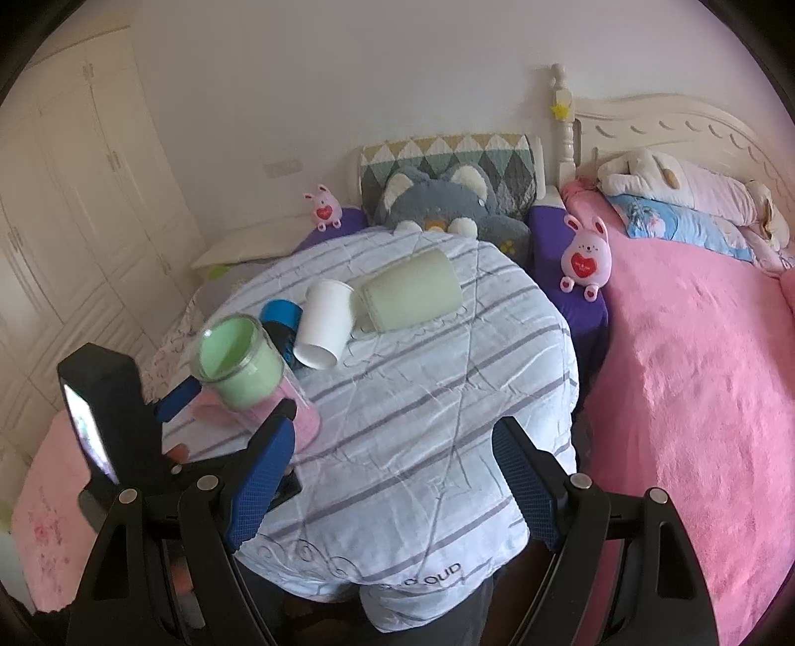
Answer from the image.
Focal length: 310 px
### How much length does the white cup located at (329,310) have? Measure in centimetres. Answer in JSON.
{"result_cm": 10.6}

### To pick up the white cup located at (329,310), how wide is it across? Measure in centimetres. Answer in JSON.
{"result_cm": 6.0}

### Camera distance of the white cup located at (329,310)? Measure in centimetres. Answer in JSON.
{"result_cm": 34.1}

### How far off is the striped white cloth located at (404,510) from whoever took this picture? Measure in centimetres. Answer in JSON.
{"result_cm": 21.6}

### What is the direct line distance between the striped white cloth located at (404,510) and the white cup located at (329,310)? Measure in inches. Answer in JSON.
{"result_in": 8.8}

